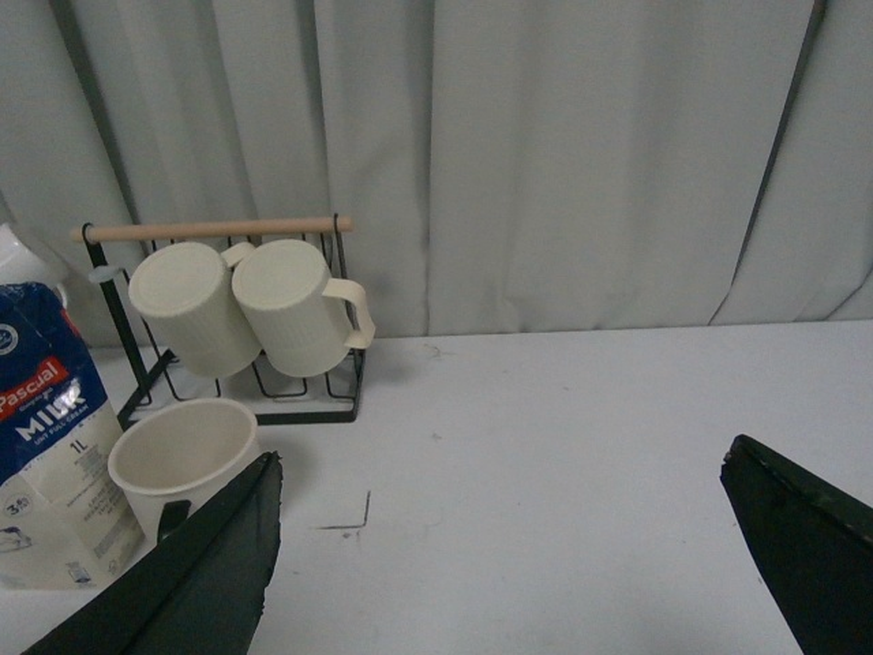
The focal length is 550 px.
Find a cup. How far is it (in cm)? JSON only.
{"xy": [184, 450], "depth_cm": 40.7}
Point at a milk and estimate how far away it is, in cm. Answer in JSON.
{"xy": [56, 435], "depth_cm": 32.0}
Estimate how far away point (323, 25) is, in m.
0.423
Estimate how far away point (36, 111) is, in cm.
46.7
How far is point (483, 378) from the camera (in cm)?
56.4
